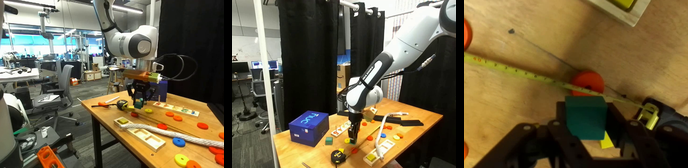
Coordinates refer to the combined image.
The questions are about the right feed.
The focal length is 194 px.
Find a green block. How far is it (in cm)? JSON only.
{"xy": [586, 119], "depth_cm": 15.4}
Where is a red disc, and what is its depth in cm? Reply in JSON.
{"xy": [590, 81], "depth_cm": 20.3}
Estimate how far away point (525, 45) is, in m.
0.193
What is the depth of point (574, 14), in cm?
18.7
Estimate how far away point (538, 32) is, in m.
0.189
